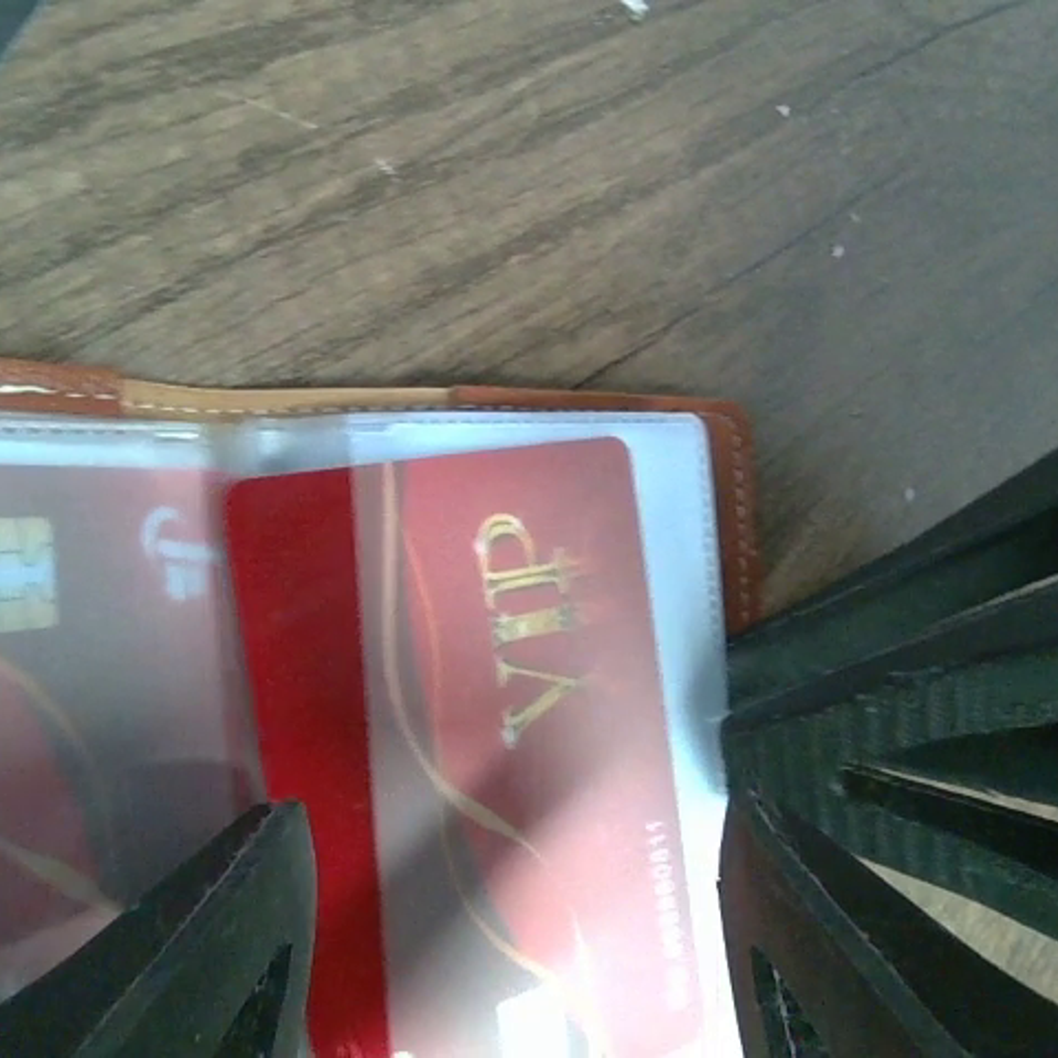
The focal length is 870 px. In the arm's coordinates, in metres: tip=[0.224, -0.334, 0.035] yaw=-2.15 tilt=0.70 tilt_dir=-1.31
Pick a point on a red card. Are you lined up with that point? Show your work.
Red card: pixel (448, 616)
Spot straight below the gripper: (467, 824)
Error right in the picture: about -0.003 m
Error up in the picture: about 0.026 m
Picture right, in the arm's axes = (cos(yaw), sin(yaw)) = (cos(-2.15), sin(-2.15)) = (-0.547, -0.837)
Picture up, in the arm's axes = (-sin(yaw), cos(yaw)) = (0.837, -0.547)
Move = error right * picture right + error up * picture up = -0.003 * (-0.547, -0.837) + 0.026 * (0.837, -0.547) = (0.023, -0.012) m
Target = tip + move = (0.224, -0.334) + (0.023, -0.012) = (0.247, -0.346) m
Length of the move = sqrt(0.023^2 + (-0.012)^2) = 0.026 m
Lined up (within 0.02 m)? 0.026 >= 0.02, so no
